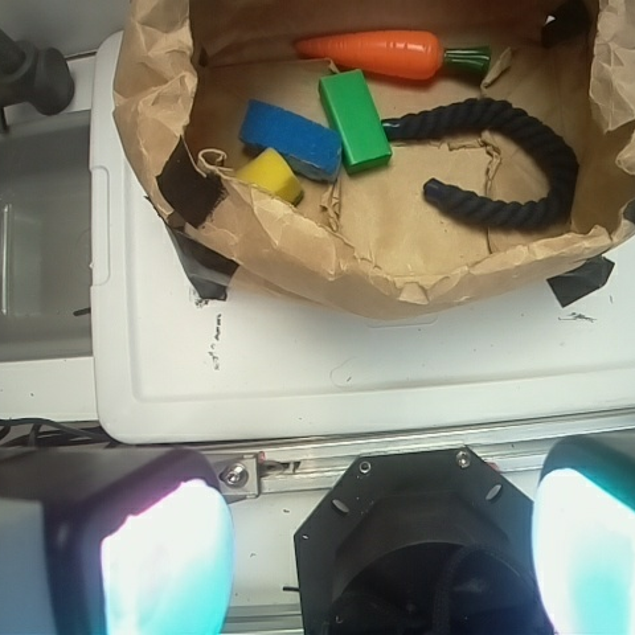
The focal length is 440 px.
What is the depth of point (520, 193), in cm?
29.2
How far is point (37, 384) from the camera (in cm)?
30.5
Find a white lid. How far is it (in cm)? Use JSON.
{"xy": [398, 357], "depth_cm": 28.6}
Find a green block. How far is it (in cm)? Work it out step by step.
Pixel: (355, 119)
Endpoints: (337, 72), (371, 168)
Apparent size = √((371 - 337)² + (168 - 72)²) = 102 px
Physical size ≈ 6.7 cm
Distance from the camera = focal length · physical size / apparent size = 440 · 6.7 / 102 = 28.9 cm
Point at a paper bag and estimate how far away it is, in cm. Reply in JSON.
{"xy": [359, 271], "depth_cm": 17.8}
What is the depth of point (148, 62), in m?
0.19
